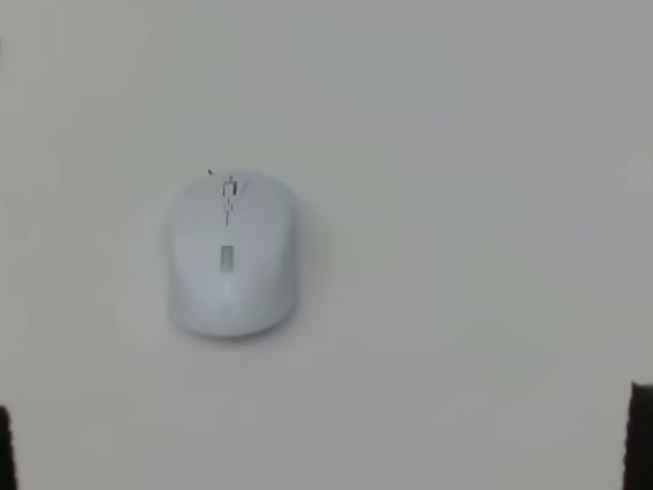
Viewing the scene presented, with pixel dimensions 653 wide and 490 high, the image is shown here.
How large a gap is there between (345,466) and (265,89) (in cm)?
22.9

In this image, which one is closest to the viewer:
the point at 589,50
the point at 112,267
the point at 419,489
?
the point at 419,489

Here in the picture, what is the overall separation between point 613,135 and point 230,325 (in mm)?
231

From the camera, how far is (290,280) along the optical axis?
0.45 m

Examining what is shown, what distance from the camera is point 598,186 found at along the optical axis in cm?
49.7

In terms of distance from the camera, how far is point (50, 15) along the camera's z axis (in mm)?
590

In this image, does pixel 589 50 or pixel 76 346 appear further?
pixel 589 50

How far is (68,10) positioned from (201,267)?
0.24 m

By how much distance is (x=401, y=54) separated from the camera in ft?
1.85

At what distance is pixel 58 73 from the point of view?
55.4 cm

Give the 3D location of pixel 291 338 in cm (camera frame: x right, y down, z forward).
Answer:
(-1.6, 4.2, 44.1)

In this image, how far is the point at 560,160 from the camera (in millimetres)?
509

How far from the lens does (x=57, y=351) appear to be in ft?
1.43

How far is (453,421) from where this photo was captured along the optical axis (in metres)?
0.41

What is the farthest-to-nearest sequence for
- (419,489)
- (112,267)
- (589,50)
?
(589,50)
(112,267)
(419,489)

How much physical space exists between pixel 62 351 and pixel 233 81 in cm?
19.0

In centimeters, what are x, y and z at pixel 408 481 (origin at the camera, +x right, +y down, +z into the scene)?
(3.2, 9.3, 39.9)

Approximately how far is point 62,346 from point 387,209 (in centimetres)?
16.8

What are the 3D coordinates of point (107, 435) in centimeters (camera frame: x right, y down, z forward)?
(-9.1, 7.9, 41.1)

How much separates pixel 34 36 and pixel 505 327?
0.33 metres

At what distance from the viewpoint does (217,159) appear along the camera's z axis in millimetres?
511

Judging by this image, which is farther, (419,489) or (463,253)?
(463,253)

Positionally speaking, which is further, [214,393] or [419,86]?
[419,86]
